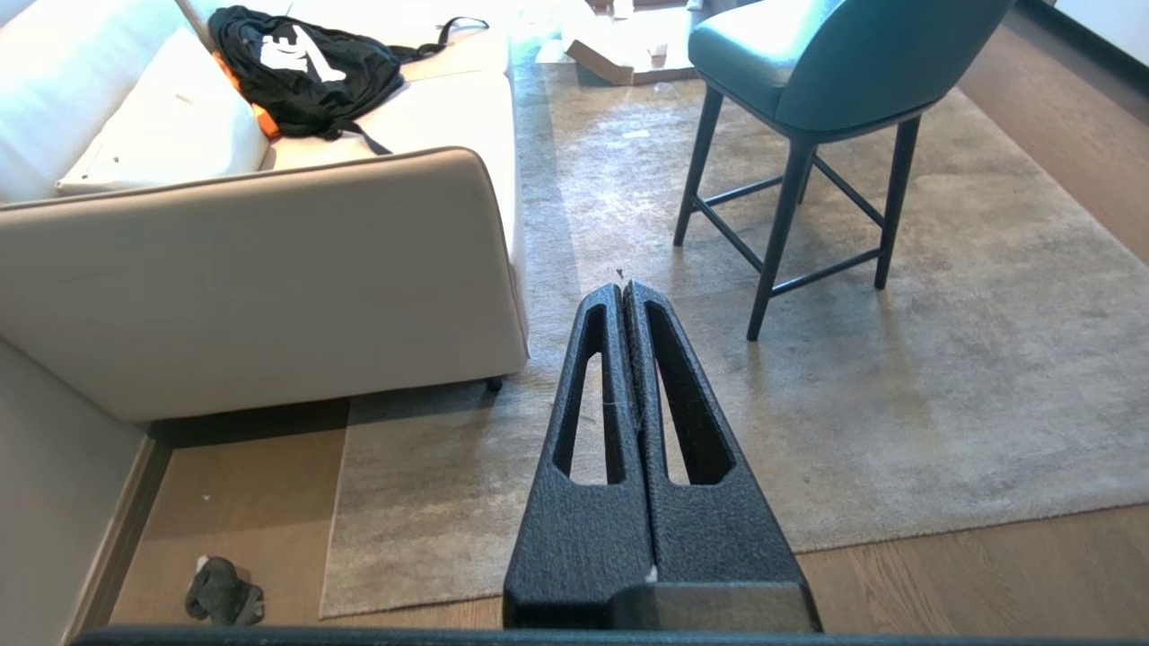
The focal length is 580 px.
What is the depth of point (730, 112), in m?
1.956
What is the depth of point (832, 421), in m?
1.224
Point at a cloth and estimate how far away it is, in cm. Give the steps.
Position in the image: (222, 591)
Opposite edges: (191, 582), (264, 606)
Apparent size = sqrt((264 - 191)^2 + (606 - 582)^2) = 77 px
True size: about 13.5 cm
Depth = focal length * true size / apparent size = 580 * 13.5 / 77 = 101.7 cm
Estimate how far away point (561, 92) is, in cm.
209.9
